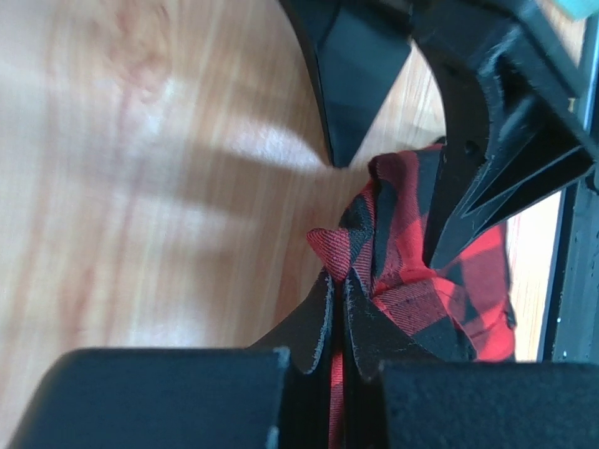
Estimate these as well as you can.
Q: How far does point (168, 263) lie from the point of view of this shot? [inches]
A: It's about 7.9 in away.
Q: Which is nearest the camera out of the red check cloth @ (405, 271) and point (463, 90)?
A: Looks like point (463, 90).
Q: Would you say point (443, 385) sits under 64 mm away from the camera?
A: Yes.
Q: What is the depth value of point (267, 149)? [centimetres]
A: That's 22.2 cm.
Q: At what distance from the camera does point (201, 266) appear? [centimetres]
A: 20.8 cm, roughly.
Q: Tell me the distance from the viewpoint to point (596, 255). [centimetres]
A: 39.0 cm or so.
